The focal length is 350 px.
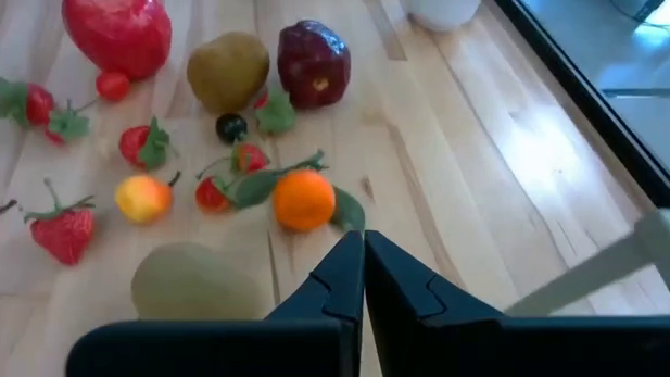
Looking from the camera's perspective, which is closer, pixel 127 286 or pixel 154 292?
pixel 154 292

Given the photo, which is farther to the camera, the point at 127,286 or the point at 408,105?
the point at 408,105

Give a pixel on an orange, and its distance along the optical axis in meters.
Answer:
(304,200), 0.235 meters

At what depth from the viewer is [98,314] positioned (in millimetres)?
209

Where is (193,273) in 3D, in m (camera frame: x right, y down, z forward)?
(-0.076, 0.046, 0.190)

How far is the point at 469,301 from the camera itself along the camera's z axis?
0.207ft

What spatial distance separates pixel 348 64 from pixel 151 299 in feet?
0.758

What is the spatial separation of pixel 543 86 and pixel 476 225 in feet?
0.771

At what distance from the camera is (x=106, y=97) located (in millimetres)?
292

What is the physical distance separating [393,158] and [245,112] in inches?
5.37

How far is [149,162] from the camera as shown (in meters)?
0.256

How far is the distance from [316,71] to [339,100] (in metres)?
0.041

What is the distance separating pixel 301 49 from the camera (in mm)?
290

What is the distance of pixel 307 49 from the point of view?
0.289 meters

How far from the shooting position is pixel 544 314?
199mm

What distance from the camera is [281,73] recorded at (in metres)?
0.304

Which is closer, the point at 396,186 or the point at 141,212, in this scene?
the point at 141,212

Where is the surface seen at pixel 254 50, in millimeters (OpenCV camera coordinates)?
(-66, -114, 292)
